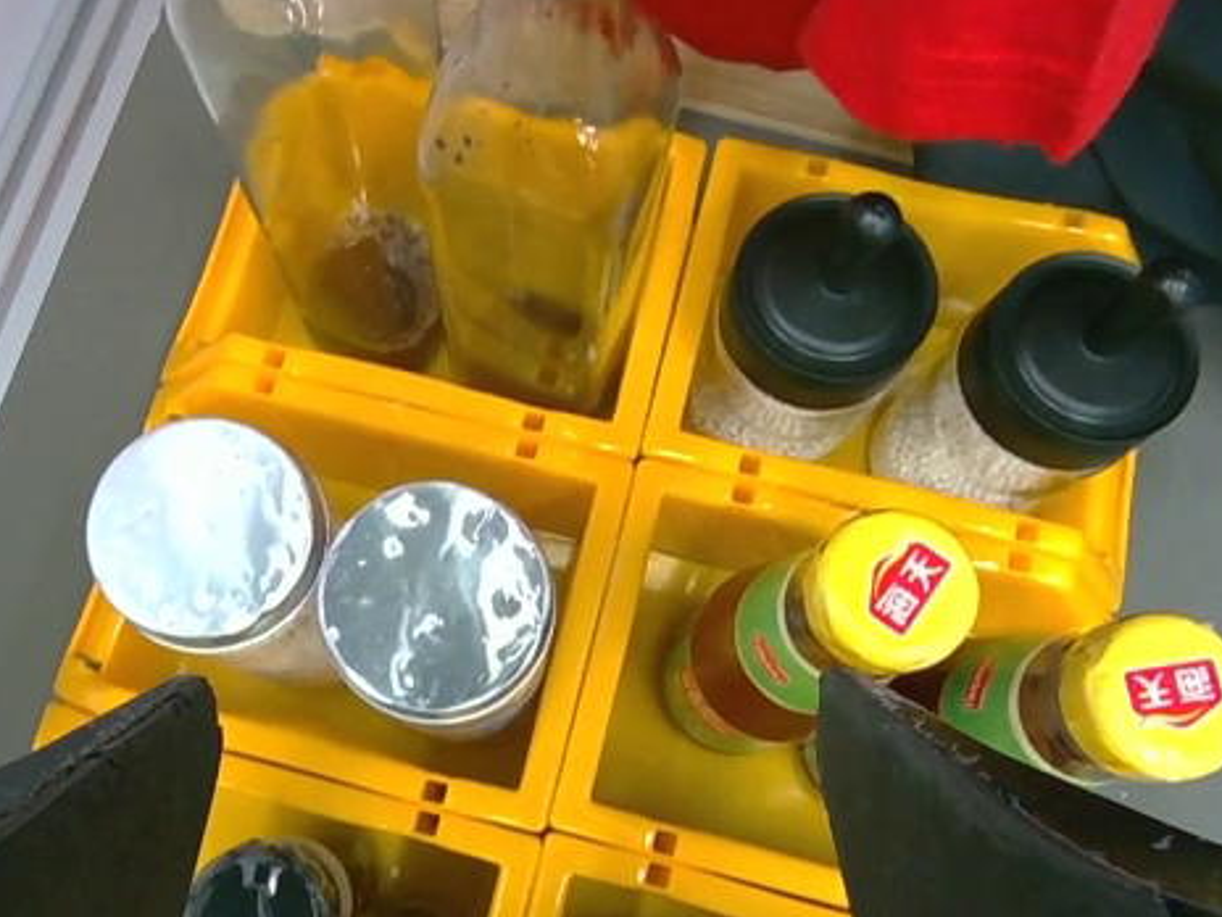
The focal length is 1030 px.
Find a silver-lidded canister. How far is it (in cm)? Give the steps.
Position in the image: (435, 602)
Endpoints: (406, 722), (469, 488)
Span in the image = √((469 − 406)² + (722 − 488)²) = 242 px
Actual span ≈ 5.8 cm
Distance from the camera = focal length × actual span / span in the image = 1030 × 5.8 / 242 = 24.7 cm
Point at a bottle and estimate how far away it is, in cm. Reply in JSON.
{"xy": [554, 106], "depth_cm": 21.0}
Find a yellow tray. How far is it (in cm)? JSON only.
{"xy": [981, 238], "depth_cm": 35.4}
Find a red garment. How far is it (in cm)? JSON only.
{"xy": [1009, 35], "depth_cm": 20.0}
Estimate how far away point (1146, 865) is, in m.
0.08
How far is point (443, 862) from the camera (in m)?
0.36
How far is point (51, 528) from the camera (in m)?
0.41
